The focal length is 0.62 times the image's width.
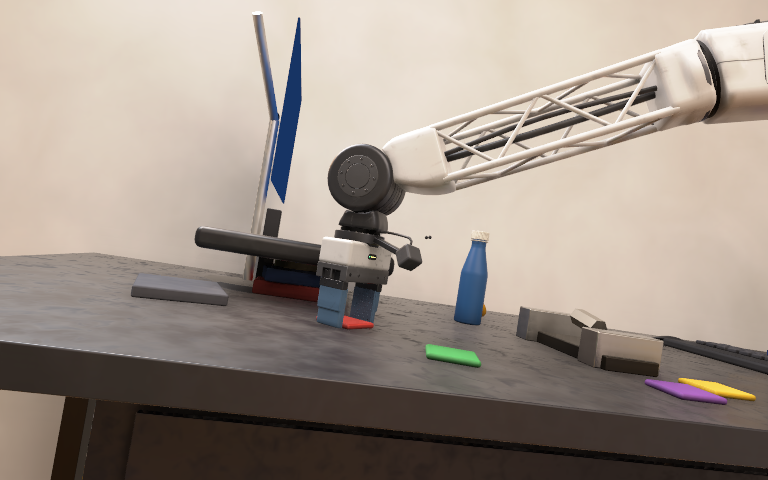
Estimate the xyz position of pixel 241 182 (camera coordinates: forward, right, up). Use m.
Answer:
(1.293, -0.379, 0.153)

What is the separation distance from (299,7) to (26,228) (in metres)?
0.90

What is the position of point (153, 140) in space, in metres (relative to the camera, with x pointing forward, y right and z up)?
(1.258, -0.596, 0.257)

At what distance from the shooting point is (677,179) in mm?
1505

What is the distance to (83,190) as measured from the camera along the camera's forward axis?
1230 mm

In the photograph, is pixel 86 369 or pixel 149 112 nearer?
pixel 86 369

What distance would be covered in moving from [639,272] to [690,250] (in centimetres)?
18.8

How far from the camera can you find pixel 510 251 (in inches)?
55.69

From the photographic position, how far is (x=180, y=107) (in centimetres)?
126.9

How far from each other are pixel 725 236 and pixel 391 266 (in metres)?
1.30

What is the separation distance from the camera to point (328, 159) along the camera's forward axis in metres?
1.33

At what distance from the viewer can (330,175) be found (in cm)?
64.6

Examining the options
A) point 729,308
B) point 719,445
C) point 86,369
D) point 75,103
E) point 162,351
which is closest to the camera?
point 86,369

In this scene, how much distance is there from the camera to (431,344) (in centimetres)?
57.8

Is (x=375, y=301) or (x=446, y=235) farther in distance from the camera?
(x=446, y=235)

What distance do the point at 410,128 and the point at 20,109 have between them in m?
0.99

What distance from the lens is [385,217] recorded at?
0.68 metres

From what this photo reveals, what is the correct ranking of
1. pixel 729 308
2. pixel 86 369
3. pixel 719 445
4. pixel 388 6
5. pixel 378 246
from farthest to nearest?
1. pixel 729 308
2. pixel 388 6
3. pixel 378 246
4. pixel 719 445
5. pixel 86 369

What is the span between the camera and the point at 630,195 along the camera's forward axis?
147.9 centimetres

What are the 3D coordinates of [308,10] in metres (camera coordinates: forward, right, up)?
(1.325, -0.206, 0.626)

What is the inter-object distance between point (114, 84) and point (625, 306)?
1.56 metres

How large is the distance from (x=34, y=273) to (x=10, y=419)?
30.43 inches

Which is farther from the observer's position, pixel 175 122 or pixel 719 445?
pixel 175 122
